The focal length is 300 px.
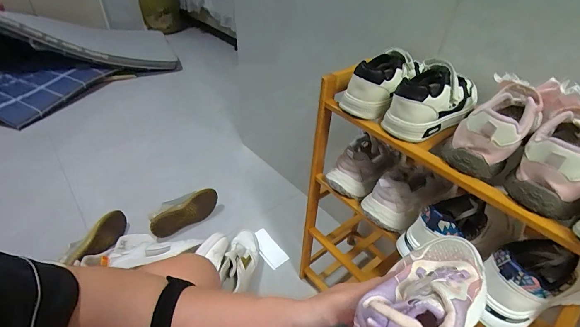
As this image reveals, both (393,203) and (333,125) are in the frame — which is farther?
(333,125)

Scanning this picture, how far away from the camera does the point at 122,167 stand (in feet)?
5.168

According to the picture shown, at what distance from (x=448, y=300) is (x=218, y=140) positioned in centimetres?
153.0

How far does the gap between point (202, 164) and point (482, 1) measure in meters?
1.324

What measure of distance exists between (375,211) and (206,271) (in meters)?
0.314

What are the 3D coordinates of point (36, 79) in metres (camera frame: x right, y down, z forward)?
(-1.455, -0.479, 1.736)

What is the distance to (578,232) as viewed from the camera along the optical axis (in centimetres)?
34.0

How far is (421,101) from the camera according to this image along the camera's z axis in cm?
45.2

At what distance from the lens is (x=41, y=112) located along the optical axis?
163.9 cm

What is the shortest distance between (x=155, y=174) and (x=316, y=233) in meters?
1.090

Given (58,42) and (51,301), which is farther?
(58,42)

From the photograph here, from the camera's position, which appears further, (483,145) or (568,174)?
(483,145)

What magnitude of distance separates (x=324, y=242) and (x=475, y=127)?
50.3 centimetres

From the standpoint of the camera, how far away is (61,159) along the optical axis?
154.6 cm

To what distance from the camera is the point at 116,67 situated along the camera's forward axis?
200.3cm

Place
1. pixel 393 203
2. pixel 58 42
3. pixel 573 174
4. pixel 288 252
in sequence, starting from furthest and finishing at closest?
1. pixel 58 42
2. pixel 288 252
3. pixel 393 203
4. pixel 573 174

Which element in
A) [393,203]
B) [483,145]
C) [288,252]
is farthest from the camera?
[288,252]

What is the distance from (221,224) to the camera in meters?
1.161

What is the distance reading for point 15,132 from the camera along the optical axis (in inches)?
61.57

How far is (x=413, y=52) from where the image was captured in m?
0.845

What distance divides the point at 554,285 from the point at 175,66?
2.330 meters

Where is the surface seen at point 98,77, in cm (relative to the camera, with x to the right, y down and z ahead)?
(-122.5, -54.7, 193.7)

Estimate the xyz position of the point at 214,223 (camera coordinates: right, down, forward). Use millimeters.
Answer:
(-286, 229, 1153)
